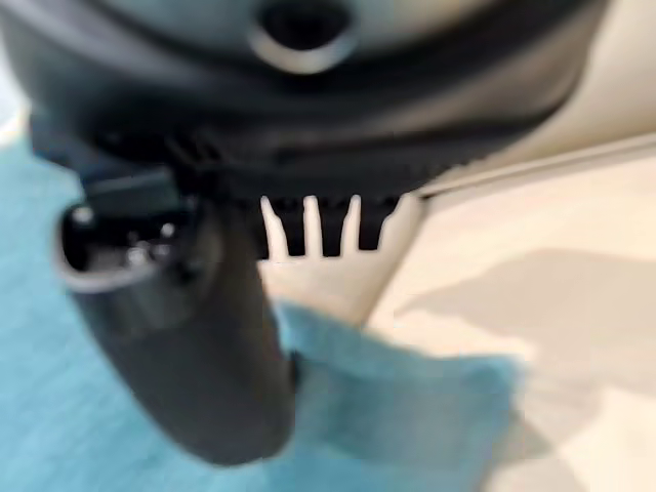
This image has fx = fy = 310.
<question>Estimate the real-world distance between the point at (497, 450) and the point at (239, 270). Report lengths in mm. Leave out the unit.</question>
<answer>150</answer>
<question>depth from camera for the point at (223, 323)
Report lengths in mm. Leave out the unit.</question>
<answer>69</answer>
<question>I'd like the distance from the camera to the point at (497, 450). Report lengths in mm. Leave out the unit.</question>
<answer>144</answer>
